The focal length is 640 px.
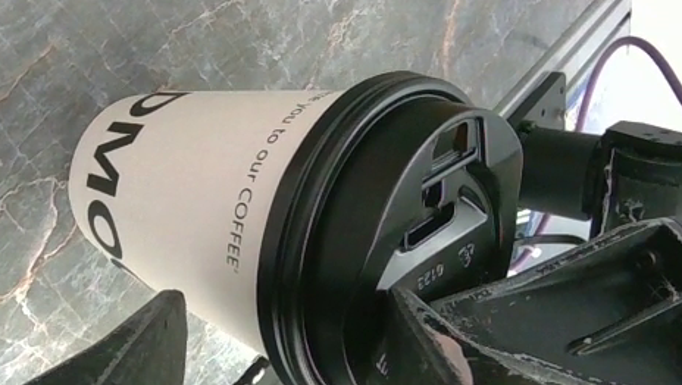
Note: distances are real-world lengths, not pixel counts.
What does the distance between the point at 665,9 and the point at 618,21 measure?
0.168 feet

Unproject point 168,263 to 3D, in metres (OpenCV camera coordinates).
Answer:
(-0.045, 0.018, 0.161)

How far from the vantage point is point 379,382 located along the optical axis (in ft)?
0.488

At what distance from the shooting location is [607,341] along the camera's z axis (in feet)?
0.541

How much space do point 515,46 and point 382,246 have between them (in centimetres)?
37.8

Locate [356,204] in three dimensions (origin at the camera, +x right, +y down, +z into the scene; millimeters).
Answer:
(3, 3, 134)

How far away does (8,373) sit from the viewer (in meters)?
0.199

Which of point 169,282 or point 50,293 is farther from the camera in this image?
point 50,293

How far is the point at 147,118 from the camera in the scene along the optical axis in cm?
18.4

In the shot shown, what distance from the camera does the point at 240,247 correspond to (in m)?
0.140

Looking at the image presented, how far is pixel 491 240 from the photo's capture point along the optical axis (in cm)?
17.4

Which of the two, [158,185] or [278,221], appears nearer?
[278,221]

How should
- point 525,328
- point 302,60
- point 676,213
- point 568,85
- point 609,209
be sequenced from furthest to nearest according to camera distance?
1. point 568,85
2. point 609,209
3. point 676,213
4. point 302,60
5. point 525,328

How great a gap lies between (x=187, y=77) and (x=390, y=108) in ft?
0.382

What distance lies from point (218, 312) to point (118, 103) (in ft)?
0.305

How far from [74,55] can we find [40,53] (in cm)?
1.2

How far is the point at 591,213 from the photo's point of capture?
1.475 feet

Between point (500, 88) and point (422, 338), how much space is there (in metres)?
0.390

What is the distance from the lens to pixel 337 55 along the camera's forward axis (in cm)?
30.9

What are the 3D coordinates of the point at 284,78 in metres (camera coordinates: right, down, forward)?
(-0.025, -0.050, 0.282)

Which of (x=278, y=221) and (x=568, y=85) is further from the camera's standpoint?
(x=568, y=85)

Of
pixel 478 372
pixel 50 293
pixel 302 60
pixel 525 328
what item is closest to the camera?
pixel 478 372

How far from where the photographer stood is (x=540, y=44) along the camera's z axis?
0.515m
